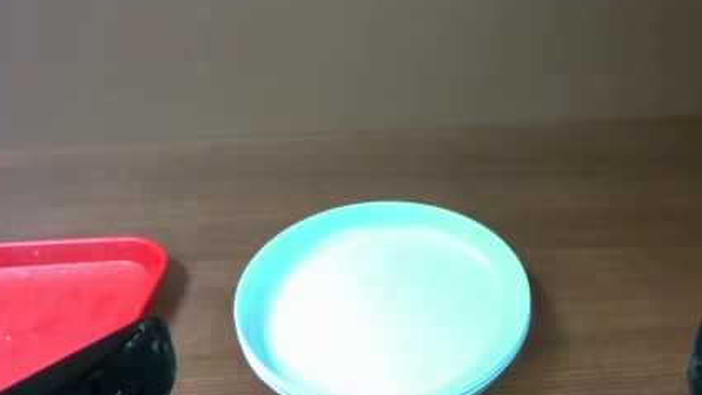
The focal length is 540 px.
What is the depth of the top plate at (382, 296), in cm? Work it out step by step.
Real size ≈ 17.8 cm
Opposite edges: (234, 307), (528, 307)
Size in the image = 528 - 234 = 294 px
Depth = focal length × real size / size in the image = 540 × 17.8 / 294 = 32.7 cm
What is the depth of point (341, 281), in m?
0.369
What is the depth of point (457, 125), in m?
0.630
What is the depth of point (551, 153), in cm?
56.4
